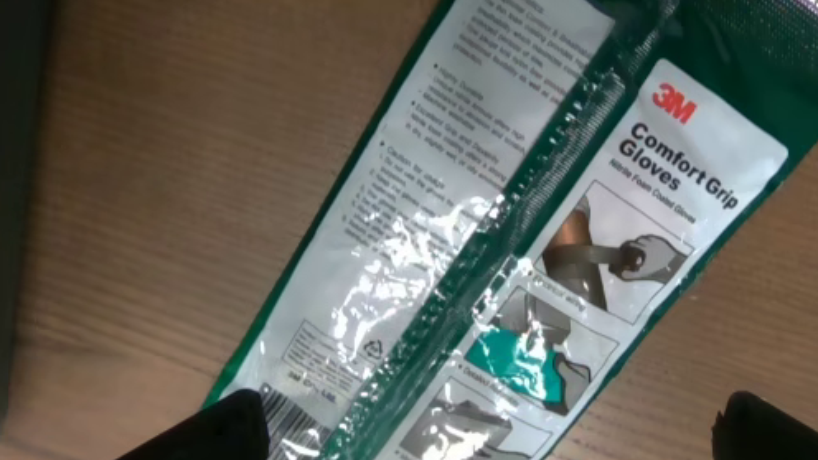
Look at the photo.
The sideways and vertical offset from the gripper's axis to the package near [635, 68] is 2 inches to the right and 2 inches up.
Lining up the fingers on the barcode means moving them 3 inches to the left and 5 inches down.
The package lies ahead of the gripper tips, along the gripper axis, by 5 inches.
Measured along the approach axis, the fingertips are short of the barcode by 4 inches.
